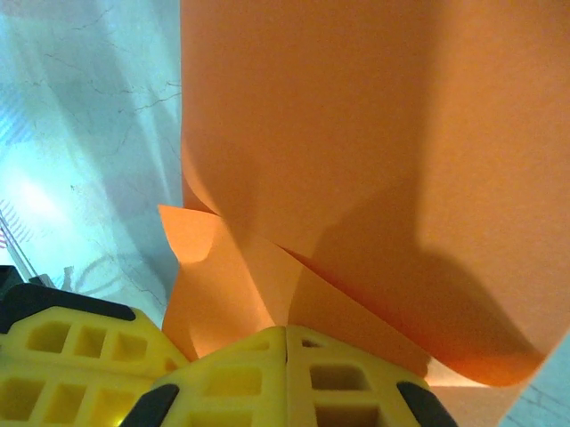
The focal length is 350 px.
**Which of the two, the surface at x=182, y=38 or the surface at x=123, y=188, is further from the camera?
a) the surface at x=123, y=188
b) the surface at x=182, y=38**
a

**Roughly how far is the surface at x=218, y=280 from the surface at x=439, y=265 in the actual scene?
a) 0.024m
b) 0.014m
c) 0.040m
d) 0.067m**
d

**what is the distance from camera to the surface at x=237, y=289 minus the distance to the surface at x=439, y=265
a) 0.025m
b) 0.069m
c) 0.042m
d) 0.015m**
c

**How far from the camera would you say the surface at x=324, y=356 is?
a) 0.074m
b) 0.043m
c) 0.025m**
a

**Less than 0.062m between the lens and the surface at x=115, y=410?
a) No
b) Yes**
a

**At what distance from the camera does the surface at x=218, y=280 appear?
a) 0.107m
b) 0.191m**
a

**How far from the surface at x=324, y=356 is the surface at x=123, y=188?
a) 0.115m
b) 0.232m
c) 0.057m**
a

